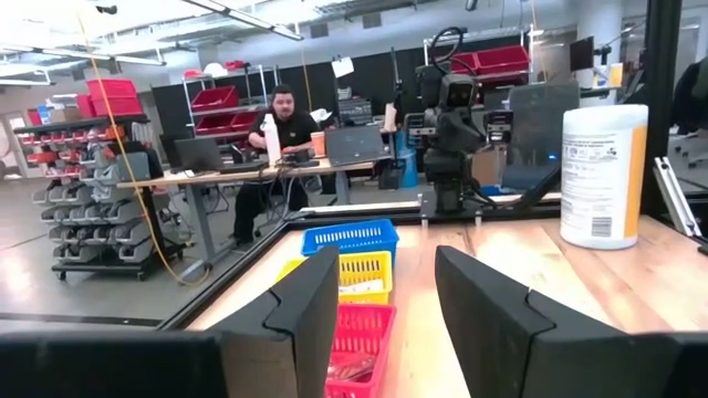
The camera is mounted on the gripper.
**Question:** Kindly provide the distance between the spot at pixel (666, 290) and the spot at pixel (431, 119). Measure in metres.
**Answer:** 0.38 meters

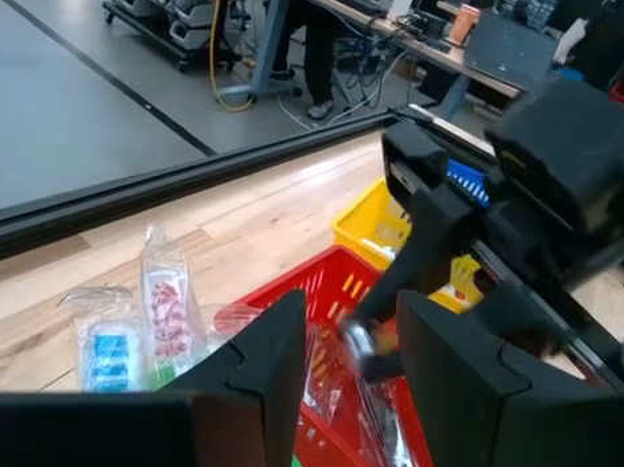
**Question:** Kindly provide the distance between the spot at pixel (122, 146) and the spot at pixel (313, 33). Measure in metres.
**Answer:** 1.41 meters

